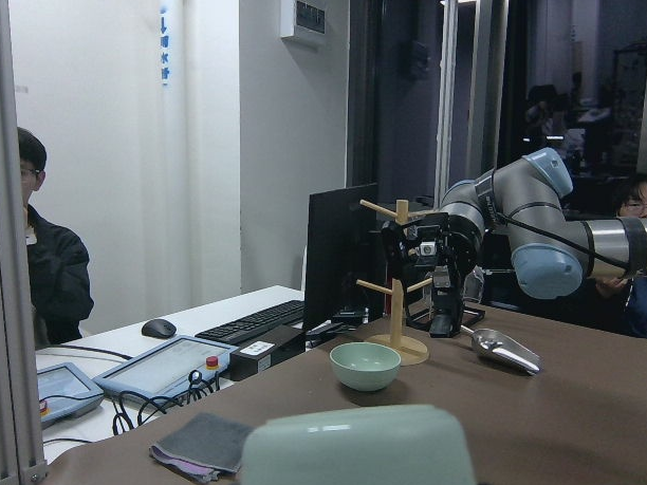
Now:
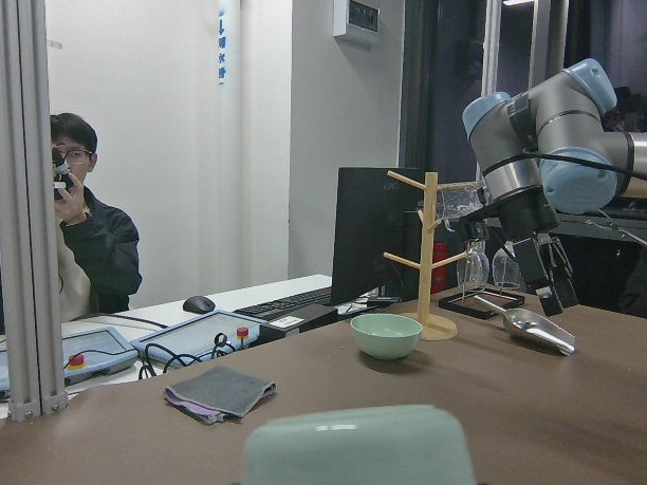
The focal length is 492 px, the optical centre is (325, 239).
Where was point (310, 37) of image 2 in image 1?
[257, 39]
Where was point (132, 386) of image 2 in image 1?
[113, 443]
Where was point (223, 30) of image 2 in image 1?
[165, 28]
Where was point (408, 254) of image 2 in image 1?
[376, 275]
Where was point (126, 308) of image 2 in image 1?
[78, 335]
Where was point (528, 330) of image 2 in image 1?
[494, 350]
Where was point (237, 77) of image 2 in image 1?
[181, 78]
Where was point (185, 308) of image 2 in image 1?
[144, 332]
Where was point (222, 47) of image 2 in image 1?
[165, 46]
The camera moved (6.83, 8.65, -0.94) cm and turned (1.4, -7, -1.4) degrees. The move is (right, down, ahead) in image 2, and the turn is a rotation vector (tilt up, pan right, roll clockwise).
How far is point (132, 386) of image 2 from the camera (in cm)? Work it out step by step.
Match in image 1: (113, 443)
Lens distortion: small
Without the rotation = (113, 443) rotated by (-1.4, 7, 1.4) degrees = (174, 444)
Parallax in y = 444 - 386 = 58 px
Pixels from centre = 444 - 239 = 205 px
Depth = (focal length · move down - pixels from centre · move ahead) / parallax = (492 · 8.65 - 205 · (-0.94)) / 58 = (4255.8 - (-192.7)) / 58 = 4448.5 / 58 = 76.7 cm
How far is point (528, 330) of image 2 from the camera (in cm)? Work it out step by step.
Match in image 1: (494, 350)
Lens distortion: small
Without the rotation = (494, 350) rotated by (-1.4, 7, 1.4) degrees = (563, 374)
Parallax in y = 374 - 330 = 44 px
Pixels from centre = 374 - 239 = 135 px
Depth = (focal length · move down - pixels from centre · move ahead) / parallax = (492 · 8.65 - 135 · (-0.94)) / 44 = (4255.8 - (-126.9)) / 44 = 4382.7 / 44 = 99.6 cm
